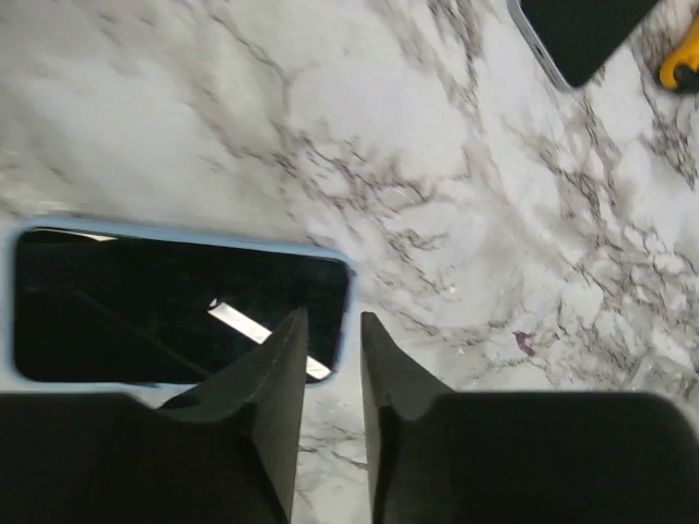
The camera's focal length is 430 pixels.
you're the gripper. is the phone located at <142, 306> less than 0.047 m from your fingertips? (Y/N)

N

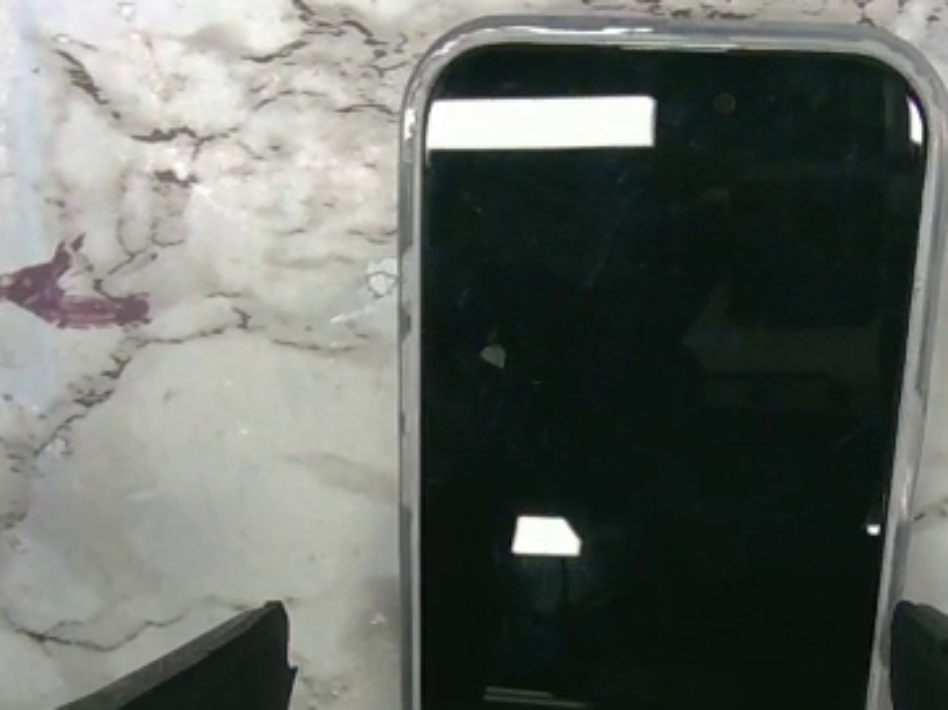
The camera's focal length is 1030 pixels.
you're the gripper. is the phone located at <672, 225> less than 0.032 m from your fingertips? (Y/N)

N

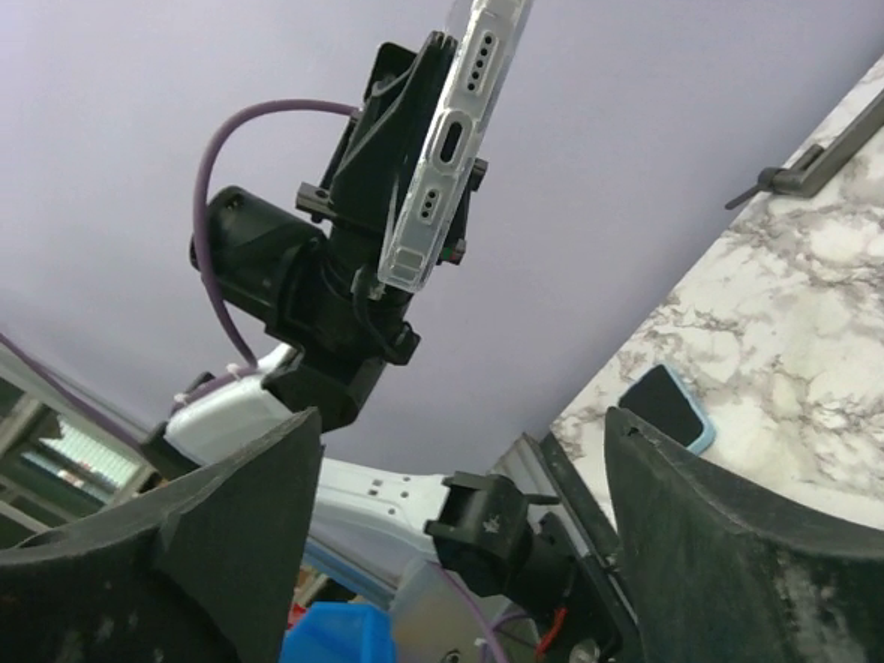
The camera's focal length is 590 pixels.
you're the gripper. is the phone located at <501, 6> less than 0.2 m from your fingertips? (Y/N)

Y

